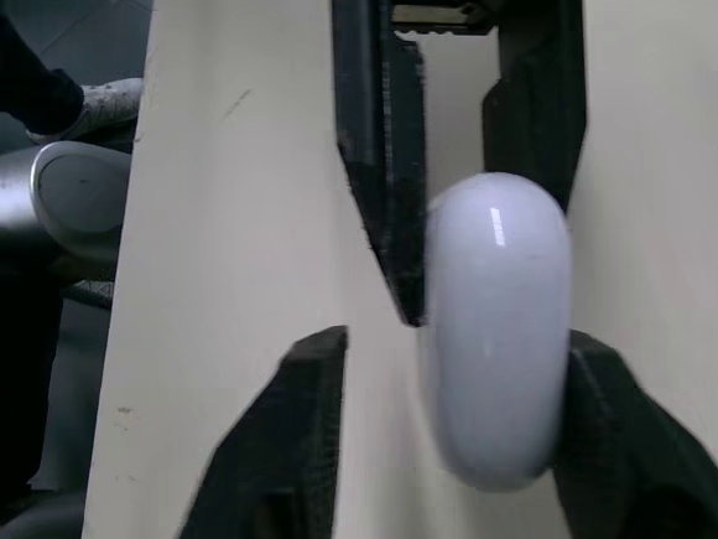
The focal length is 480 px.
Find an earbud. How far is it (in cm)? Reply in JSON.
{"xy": [499, 258], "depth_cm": 7.3}
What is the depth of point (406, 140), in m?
0.081
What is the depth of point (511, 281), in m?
0.071
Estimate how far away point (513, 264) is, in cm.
7.2
